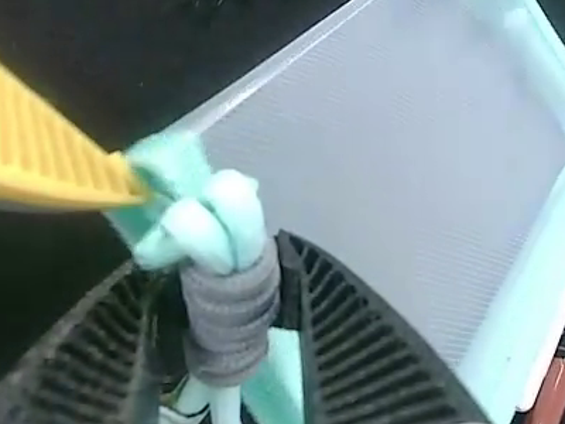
Let me check the distance from the spot at pixel (191, 199) to the spot at pixel (45, 280). Measure in millimeters. Just the number. -> 118
How far from the camera would you say the spot at pixel (45, 280) is in millimeters? Just the number. -> 214
Tell me the distance from the camera to the spot at pixel (336, 3). Measure in millimeters. Just the number. -> 269
